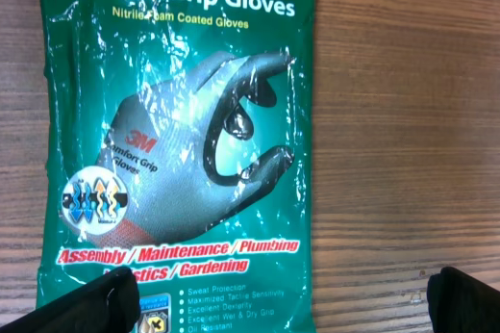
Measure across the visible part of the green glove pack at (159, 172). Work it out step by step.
True size ≈ 12.9 cm
Edges: (47, 172), (310, 172)
Apparent size = 310 - 47 = 263 px
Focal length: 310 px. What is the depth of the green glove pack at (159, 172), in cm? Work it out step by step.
Distance from the camera = focal length * true size / apparent size = 310 * 12.9 / 263 = 15.2 cm
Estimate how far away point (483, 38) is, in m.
0.217
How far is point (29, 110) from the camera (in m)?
0.153
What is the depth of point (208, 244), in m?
0.157
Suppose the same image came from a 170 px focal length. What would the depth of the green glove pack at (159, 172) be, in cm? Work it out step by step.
Distance from the camera = focal length * true size / apparent size = 170 * 12.9 / 263 = 8.3 cm
